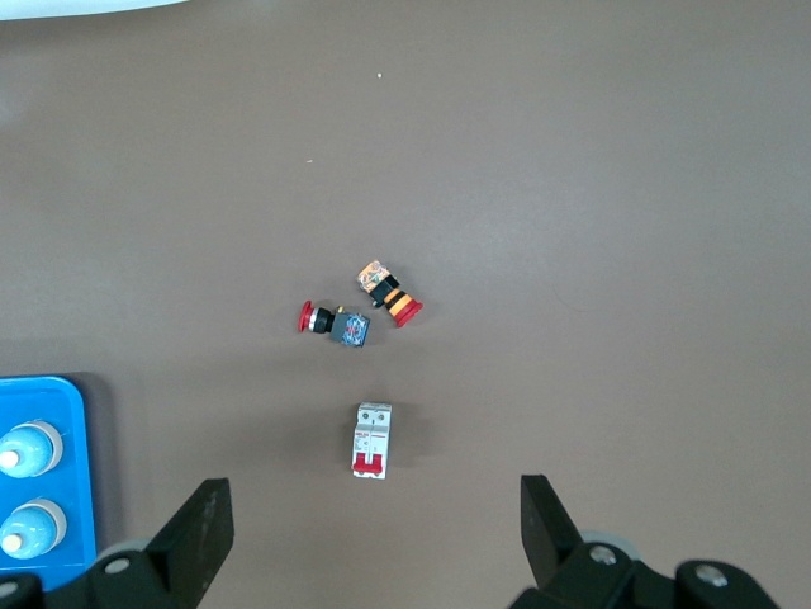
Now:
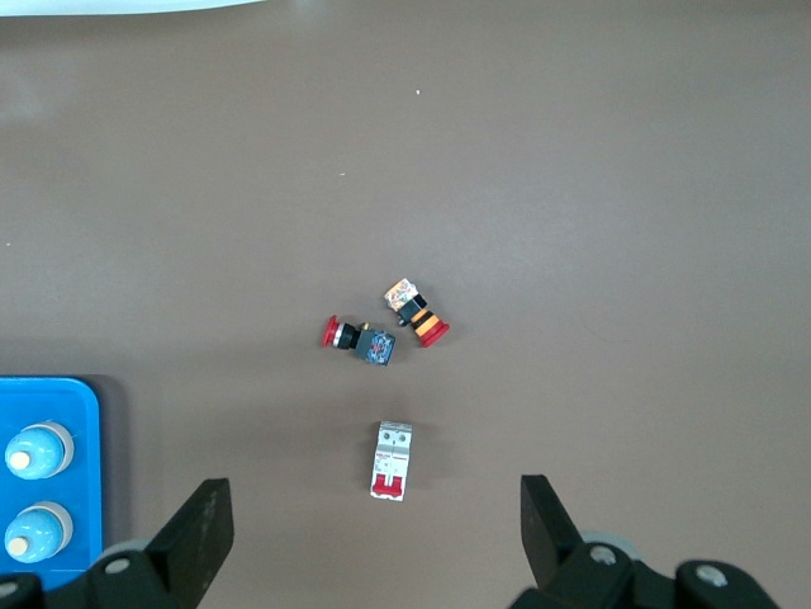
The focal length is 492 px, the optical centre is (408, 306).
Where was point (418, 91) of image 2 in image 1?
[380, 75]
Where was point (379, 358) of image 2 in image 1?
[355, 340]
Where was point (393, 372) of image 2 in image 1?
[369, 353]
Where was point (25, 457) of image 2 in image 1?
[14, 456]
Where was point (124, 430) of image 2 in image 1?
[111, 425]
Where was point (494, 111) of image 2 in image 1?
[456, 89]
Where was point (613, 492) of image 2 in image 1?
[595, 461]
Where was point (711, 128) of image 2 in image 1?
[672, 94]
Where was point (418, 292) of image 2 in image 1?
[390, 273]
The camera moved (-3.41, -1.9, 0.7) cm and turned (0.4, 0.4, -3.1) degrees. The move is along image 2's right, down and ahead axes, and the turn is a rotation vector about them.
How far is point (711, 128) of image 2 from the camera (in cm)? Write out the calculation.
Same point in image 1: (672, 94)
Lens distortion: small
Corrected for the turn = (672, 94) rotated by (-0.4, -0.4, 3.1) degrees = (678, 113)
Shift in x = 678 - 711 = -33 px
Pixels from centre = 678 - 408 = 270 px
Depth = (focal length * move right - pixels from centre * move ahead) / shift = (492 * (-3.41) - 270 * 0.7) / (-33) = (-1677.72 - 189) / (-33) = -1866.72 / (-33) = 56.6 cm
